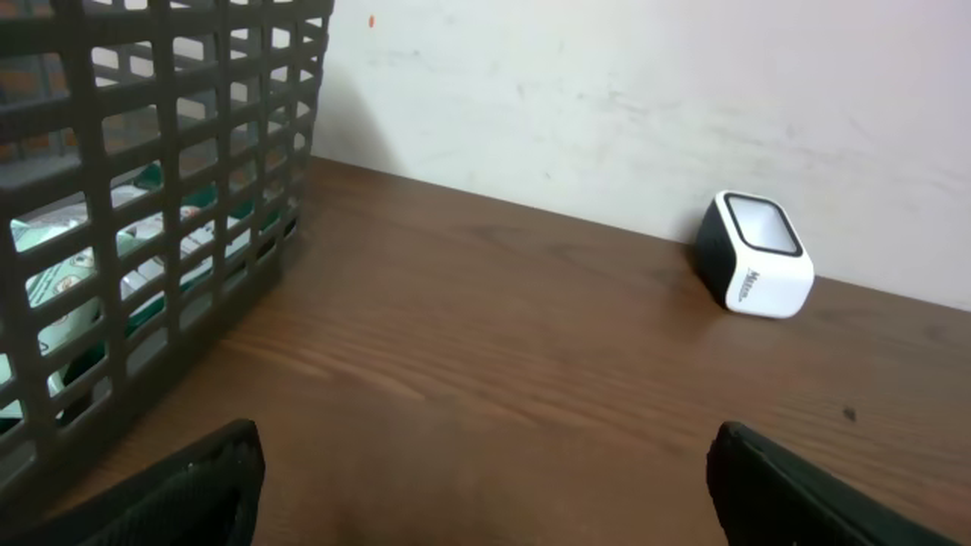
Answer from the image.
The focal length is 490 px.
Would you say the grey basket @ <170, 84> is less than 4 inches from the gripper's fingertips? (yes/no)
No.
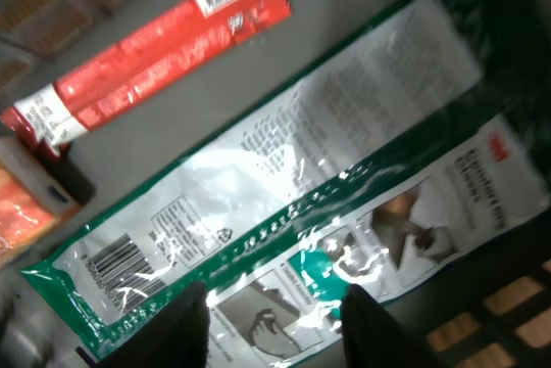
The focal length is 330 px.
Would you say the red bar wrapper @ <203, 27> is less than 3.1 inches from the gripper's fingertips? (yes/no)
No.
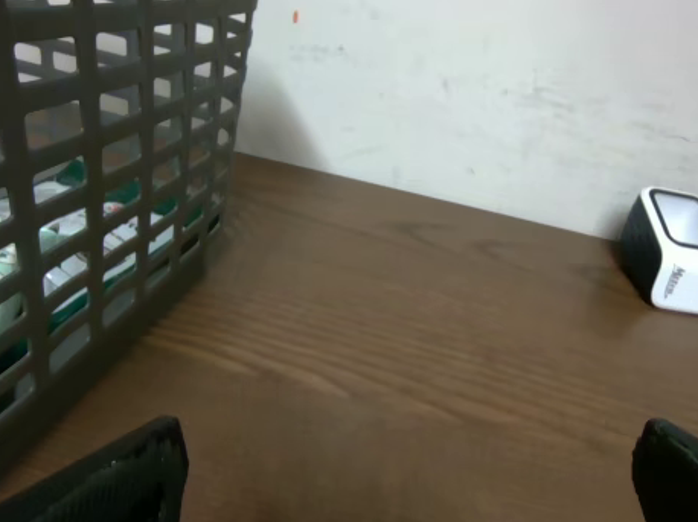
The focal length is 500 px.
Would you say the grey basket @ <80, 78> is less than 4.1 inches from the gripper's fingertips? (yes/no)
No.
